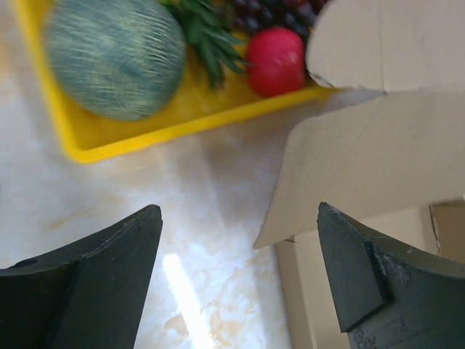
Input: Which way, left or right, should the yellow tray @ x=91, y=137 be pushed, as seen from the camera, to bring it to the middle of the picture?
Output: right
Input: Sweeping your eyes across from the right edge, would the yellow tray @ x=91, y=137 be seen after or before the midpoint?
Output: after
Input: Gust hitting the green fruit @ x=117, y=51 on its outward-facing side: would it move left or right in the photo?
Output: right
